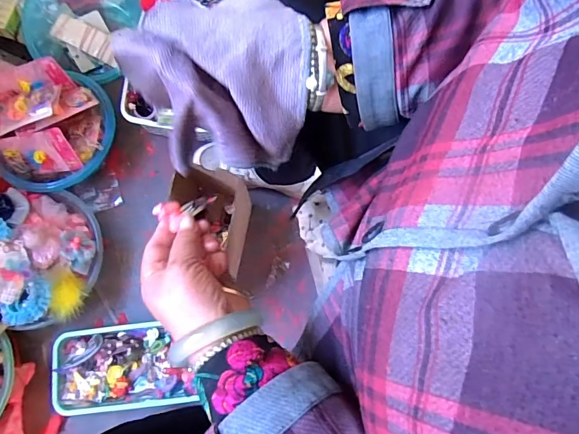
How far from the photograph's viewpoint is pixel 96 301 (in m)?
0.77

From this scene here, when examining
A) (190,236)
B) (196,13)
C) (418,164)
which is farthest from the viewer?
(190,236)

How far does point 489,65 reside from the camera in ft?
0.75

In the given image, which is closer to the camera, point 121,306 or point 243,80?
point 243,80

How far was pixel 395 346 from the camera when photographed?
0.651 feet

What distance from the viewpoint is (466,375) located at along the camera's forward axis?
0.16 metres

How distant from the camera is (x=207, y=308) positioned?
0.31 m

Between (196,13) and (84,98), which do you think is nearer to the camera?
(196,13)

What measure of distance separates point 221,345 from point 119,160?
65.3 centimetres

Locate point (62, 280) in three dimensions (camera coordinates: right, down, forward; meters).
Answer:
(-0.361, 0.102, 0.685)

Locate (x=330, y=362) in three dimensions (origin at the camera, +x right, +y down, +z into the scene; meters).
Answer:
(0.032, 0.114, 0.340)

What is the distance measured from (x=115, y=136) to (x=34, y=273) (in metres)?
0.30

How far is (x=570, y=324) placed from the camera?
139 millimetres

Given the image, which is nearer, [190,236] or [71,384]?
[190,236]

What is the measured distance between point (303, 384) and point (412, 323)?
12.8 centimetres

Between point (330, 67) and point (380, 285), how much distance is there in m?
0.17

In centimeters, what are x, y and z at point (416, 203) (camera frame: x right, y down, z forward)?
(6.4, -0.7, 21.8)

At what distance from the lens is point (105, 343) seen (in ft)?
2.35

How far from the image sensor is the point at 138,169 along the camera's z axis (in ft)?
2.79

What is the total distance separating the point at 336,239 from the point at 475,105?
139 mm

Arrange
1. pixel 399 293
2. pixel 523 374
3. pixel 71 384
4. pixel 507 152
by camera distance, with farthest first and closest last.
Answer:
pixel 71 384 > pixel 399 293 > pixel 507 152 > pixel 523 374

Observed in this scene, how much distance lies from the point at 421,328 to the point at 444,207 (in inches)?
2.24

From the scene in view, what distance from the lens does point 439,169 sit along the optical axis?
217 millimetres
